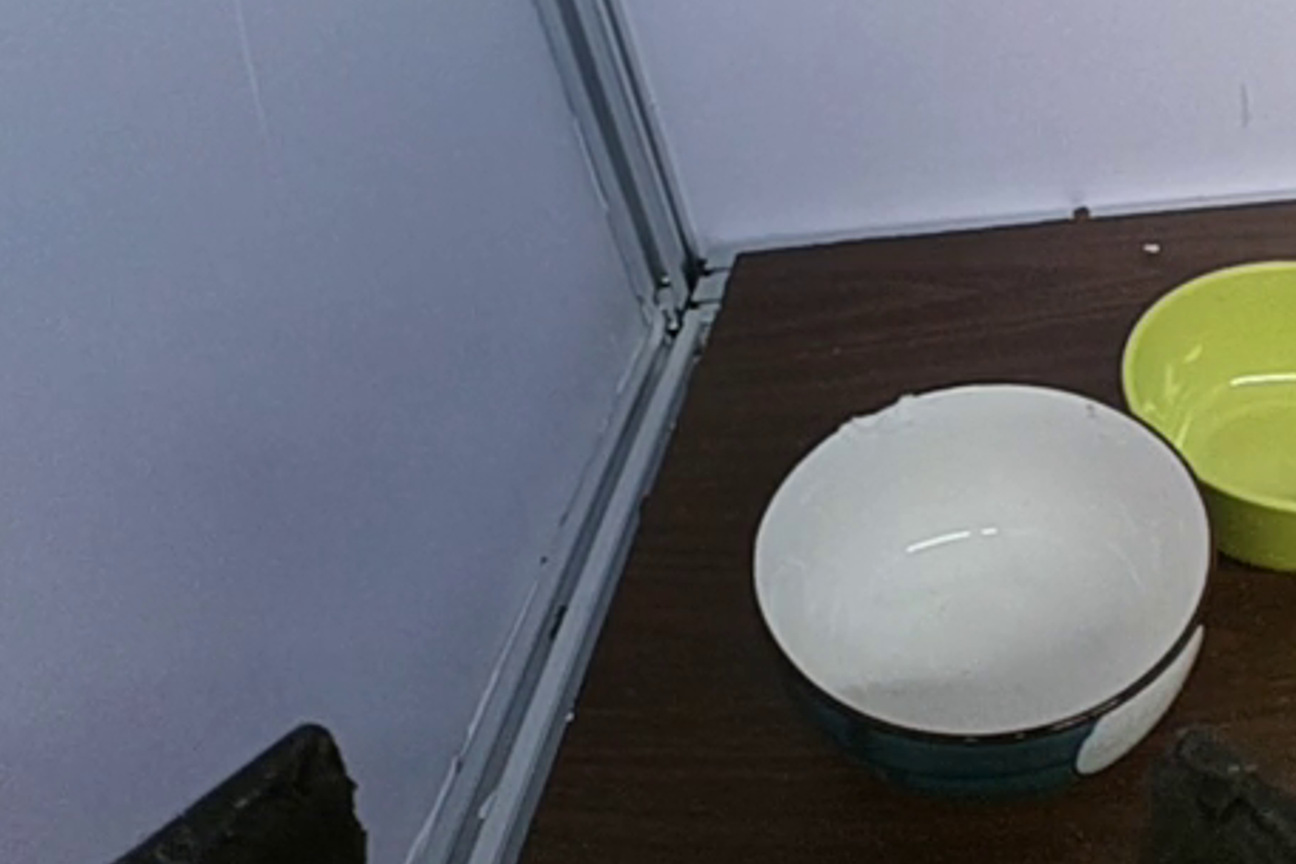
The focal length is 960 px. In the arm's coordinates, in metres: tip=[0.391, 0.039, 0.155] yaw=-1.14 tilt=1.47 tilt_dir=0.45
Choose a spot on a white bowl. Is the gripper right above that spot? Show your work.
White bowl: at (984, 558)
Where the gripper would land: below the picture
Gap right in the picture ≈ 0.042 m
Gap up in the picture ≈ 0.136 m
Picture right, in the arm's axes = (cos(yaw), sin(yaw)) = (cos(-1.14), sin(-1.14)) = (0.418, -0.909)
Picture up, in the arm's axes = (-sin(yaw), cos(yaw)) = (0.909, 0.418)
Move = gap right · picture right + gap up · picture up = 0.042 · (0.418, -0.909) + 0.136 · (0.909, 0.418) = (0.141, 0.019) m
New position = tip + move = (0.391, 0.039) + (0.141, 0.019) = (0.532, 0.058) m
Distance to move = √(0.141² + 0.019²) = 0.142 m
Lined up (within 0.02 m)? 0.142 ≥ 0.02, so no
